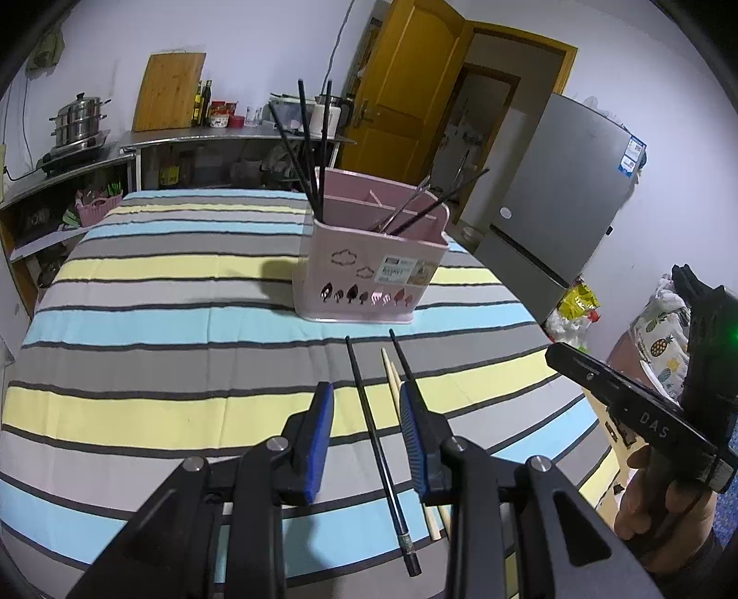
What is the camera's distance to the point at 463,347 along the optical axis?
0.338 metres

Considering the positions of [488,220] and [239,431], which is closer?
[239,431]

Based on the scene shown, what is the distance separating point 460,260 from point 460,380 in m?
0.292

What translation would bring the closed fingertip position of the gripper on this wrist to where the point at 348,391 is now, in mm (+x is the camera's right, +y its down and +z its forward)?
(-15, 33, 118)

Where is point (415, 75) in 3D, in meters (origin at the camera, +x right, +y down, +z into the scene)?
(0.320, -1.533, 1.293)

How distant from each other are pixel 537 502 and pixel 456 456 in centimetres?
2.8

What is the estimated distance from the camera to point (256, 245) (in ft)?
1.209

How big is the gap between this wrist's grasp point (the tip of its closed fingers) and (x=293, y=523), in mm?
119

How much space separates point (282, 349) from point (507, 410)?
25.1 cm

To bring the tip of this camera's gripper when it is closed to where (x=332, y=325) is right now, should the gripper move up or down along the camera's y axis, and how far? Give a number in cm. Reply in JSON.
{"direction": "up", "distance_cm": 2.6}

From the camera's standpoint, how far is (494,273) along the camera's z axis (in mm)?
1261

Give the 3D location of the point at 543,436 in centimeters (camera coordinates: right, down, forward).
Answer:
(21.0, 14.1, 26.4)

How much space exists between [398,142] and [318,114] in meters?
0.726

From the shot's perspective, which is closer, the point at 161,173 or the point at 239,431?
the point at 239,431

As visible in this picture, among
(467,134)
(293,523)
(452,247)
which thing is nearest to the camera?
(293,523)

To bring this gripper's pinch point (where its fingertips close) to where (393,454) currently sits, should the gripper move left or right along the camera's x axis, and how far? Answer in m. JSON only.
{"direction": "right", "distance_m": 0.024}

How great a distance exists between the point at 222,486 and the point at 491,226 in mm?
1404

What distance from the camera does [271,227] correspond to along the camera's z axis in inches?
16.39

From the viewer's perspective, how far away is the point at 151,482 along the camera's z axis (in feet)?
0.432

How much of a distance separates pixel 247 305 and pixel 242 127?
53.69 inches

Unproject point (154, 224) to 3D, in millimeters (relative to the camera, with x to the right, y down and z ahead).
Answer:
(-330, -145, 337)

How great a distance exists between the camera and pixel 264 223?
1.388 ft

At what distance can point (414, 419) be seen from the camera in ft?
0.301

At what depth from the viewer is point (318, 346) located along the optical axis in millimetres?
275

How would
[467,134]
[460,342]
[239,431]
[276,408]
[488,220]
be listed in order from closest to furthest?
[239,431]
[276,408]
[460,342]
[488,220]
[467,134]

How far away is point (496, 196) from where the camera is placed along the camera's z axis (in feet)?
8.636

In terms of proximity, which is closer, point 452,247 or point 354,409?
point 354,409
